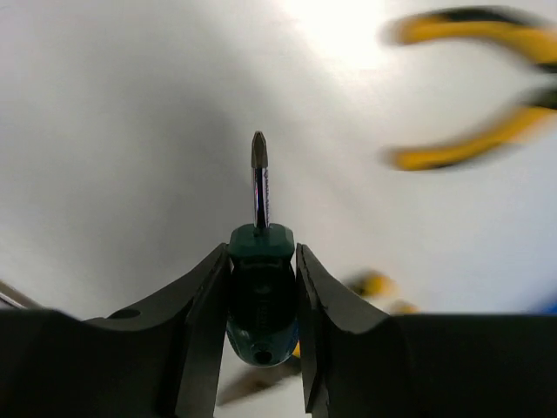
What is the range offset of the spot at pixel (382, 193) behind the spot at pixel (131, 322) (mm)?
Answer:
134 mm
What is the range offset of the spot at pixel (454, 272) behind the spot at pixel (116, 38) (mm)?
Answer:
69 mm
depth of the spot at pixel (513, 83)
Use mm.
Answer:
175 mm
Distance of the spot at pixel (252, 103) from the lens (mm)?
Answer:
173 mm
